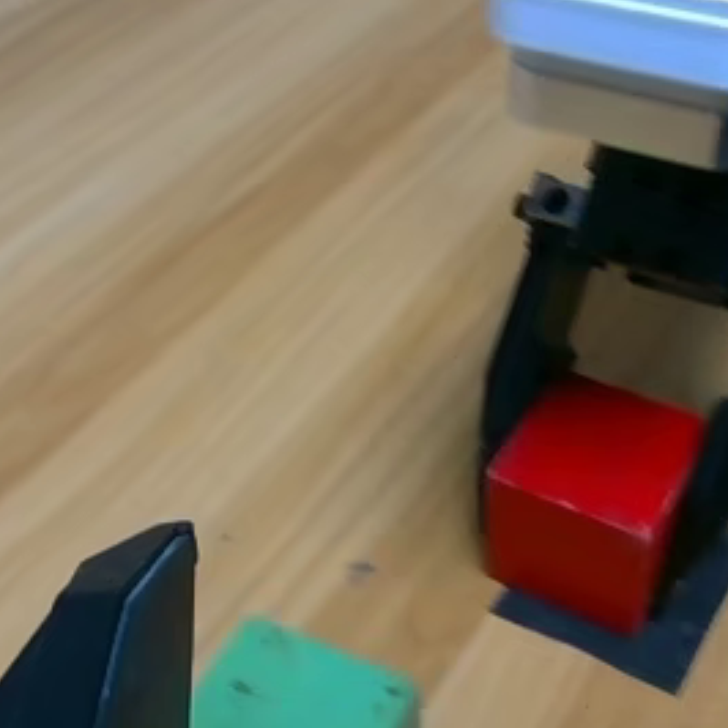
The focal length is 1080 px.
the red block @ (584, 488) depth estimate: 25 centimetres
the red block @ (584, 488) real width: 4 centimetres
